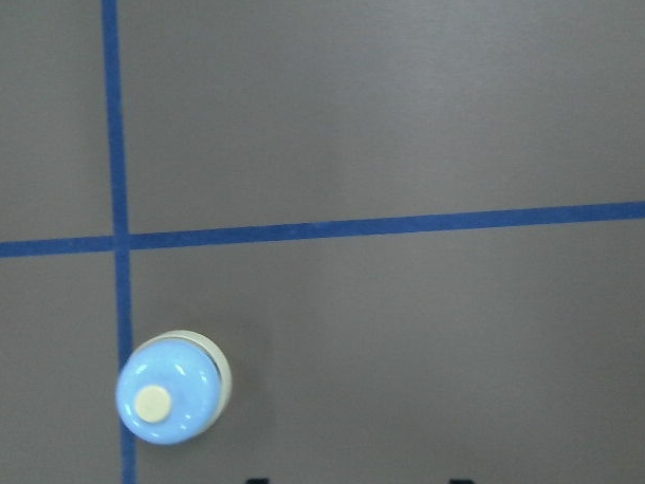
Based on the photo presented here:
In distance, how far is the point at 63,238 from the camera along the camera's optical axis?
30.9 cm

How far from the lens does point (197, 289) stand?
30.4 centimetres

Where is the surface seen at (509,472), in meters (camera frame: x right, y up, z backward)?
(0.111, -0.138, -0.293)

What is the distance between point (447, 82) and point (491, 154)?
5.0 cm

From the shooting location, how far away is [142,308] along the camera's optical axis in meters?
0.31

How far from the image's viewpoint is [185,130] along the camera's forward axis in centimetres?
30.3

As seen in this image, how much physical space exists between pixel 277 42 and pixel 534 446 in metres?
0.29

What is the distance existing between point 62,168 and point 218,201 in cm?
10.3

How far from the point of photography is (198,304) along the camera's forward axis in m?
0.30

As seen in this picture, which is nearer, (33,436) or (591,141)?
(591,141)

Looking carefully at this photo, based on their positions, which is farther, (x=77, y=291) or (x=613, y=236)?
(x=77, y=291)

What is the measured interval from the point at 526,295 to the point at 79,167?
28.6 centimetres

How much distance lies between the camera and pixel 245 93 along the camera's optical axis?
0.30m

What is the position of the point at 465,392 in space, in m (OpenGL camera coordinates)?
(0.086, -0.090, -0.295)

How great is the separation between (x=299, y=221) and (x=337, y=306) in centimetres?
5.7

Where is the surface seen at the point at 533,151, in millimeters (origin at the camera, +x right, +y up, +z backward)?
(125, 54, -291)

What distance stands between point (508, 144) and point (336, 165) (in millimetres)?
102

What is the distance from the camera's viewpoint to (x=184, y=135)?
30.3 centimetres

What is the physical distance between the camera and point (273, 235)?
0.30 metres

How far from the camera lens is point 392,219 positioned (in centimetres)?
29.6
